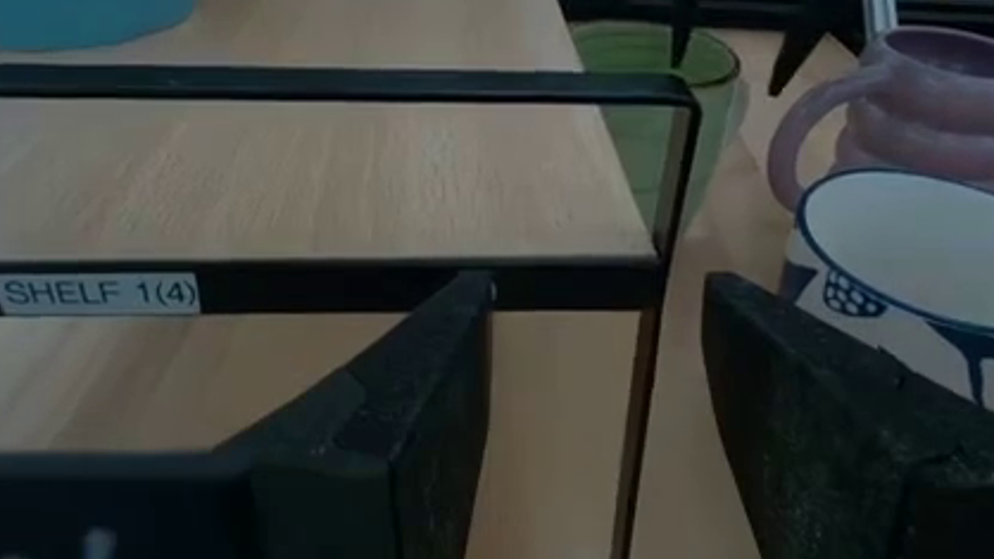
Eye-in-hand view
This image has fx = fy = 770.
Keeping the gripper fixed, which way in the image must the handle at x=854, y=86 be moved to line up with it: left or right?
left
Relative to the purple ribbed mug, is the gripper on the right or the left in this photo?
left
